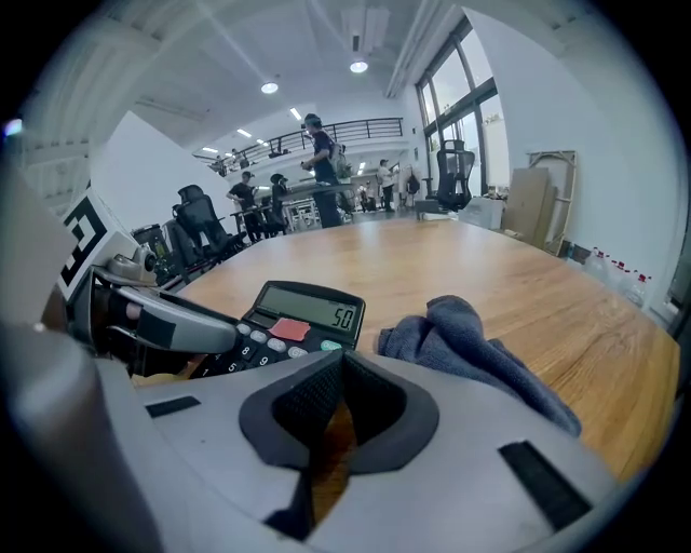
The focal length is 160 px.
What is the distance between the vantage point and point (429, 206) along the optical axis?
2.207 feet

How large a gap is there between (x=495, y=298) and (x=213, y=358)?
305 mm

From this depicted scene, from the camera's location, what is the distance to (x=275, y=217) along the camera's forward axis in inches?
90.75

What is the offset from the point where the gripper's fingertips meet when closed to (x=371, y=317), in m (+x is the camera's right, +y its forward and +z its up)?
(0.036, 0.075, 0.002)

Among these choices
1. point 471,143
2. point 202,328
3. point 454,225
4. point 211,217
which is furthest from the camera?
point 471,143

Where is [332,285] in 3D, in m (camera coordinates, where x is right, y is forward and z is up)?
(-0.024, 0.265, -0.022)

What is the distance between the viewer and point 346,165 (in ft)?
4.675

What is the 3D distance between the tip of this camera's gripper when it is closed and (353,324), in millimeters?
29

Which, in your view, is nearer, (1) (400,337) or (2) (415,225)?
(1) (400,337)

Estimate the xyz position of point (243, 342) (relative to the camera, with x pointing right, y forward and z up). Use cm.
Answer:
(-8.6, 11.6, -5.9)

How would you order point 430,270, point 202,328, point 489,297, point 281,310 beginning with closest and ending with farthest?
point 202,328
point 281,310
point 489,297
point 430,270

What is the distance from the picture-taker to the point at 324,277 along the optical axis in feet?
0.979

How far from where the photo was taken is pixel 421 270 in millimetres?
266

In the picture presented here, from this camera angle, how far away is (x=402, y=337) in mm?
119

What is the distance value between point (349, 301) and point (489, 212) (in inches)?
106.48

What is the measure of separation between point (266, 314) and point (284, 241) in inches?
25.31

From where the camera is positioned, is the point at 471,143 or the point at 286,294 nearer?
the point at 286,294

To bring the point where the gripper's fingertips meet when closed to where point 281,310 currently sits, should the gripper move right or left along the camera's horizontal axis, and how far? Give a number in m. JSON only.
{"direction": "left", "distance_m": 0.054}

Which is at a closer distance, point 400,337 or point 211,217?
point 400,337

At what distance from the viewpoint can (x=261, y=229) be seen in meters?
2.433

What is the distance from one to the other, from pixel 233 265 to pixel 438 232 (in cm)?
70.2

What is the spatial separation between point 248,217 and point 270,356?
10.220 ft

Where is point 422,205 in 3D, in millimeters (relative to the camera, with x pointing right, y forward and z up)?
(356, 688, 310)

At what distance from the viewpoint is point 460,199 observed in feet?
5.388

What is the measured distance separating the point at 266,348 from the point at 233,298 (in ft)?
0.728

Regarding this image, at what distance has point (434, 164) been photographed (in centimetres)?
402.9
